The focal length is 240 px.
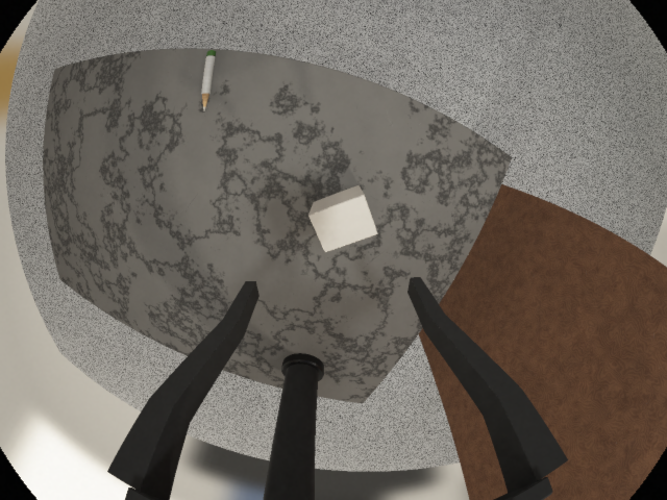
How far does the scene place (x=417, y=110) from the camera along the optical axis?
27.1 cm

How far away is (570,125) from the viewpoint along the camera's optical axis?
84.8 cm

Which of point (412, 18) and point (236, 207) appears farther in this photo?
point (412, 18)

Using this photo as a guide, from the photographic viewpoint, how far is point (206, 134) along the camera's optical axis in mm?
284

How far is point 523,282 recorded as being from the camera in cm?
48.0

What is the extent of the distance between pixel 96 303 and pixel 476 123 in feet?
5.476

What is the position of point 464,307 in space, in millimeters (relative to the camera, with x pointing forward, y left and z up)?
(693, -427, -189)

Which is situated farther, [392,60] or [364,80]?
[392,60]

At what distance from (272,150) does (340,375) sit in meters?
0.461

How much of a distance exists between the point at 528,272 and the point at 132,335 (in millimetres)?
2783

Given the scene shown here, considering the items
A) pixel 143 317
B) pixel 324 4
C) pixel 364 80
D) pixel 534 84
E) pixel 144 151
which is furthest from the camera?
pixel 534 84

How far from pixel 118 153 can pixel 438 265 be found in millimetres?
594

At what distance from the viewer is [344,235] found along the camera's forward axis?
0.907ft

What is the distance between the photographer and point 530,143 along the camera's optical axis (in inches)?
37.10

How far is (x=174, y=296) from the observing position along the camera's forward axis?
0.404m

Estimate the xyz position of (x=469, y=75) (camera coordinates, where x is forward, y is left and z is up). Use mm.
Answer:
(832, -669, 858)

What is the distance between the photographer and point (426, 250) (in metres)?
0.355

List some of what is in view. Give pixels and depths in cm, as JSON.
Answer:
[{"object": "marker", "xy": [207, 76], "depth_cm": 23.8}, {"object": "block", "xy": [342, 219], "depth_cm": 26.8}]
